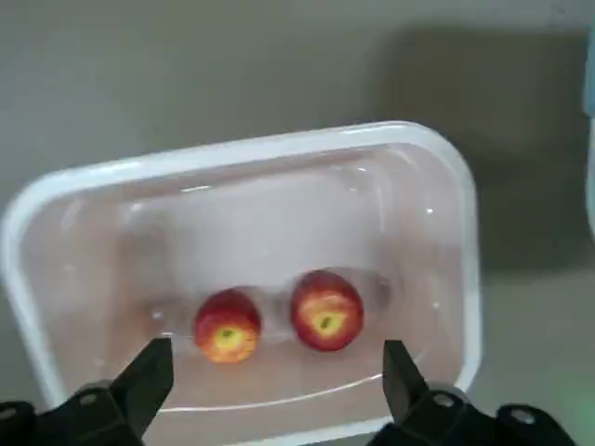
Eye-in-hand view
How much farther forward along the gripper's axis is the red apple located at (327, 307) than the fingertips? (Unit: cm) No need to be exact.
Something like 19 cm.

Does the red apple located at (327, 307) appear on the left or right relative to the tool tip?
My answer: right.

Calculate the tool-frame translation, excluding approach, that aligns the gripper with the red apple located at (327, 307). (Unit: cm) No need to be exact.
Go 3 cm to the right and 5 cm down.

